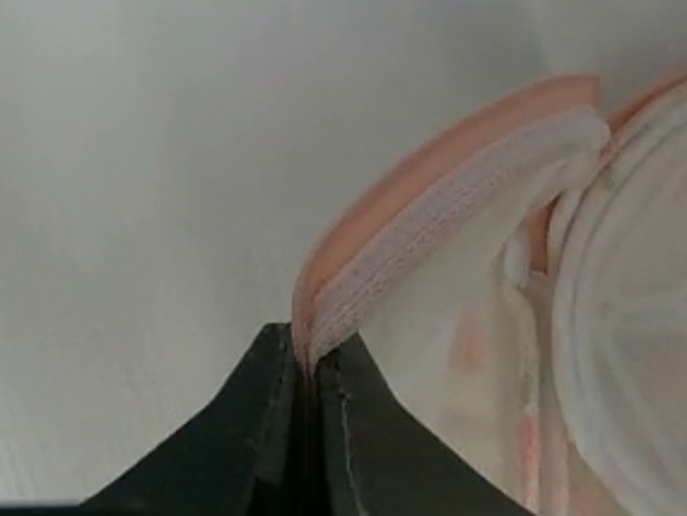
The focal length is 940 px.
Prompt: Find the distance between pixel (553, 372) and pixel (324, 196). (in m) Just the number.
Response: 0.082

Prompt: Estimate the distance that separates pixel (30, 447) and pixel (599, 247). (in m) Just the number.
Response: 0.175

Prompt: Taking depth into account, what's the distance between pixel (83, 15) and pixel (126, 18)? (in m) Just the number.
Response: 0.013

Prompt: What depth would a depth sensor at the camera report for pixel (126, 18)? (in m) Just the number.
Response: 0.279

Prompt: Check whether the distance from the camera to pixel (83, 15) exceeds 0.63 m. Reply YES or NO.
Response: NO

Prompt: Tell me how far into the scene pixel (30, 447) sits, measured from the camera. (in m) Just the number.
Response: 0.278

Prompt: Report the depth value at pixel (553, 372). (in m) Just the number.
Response: 0.268

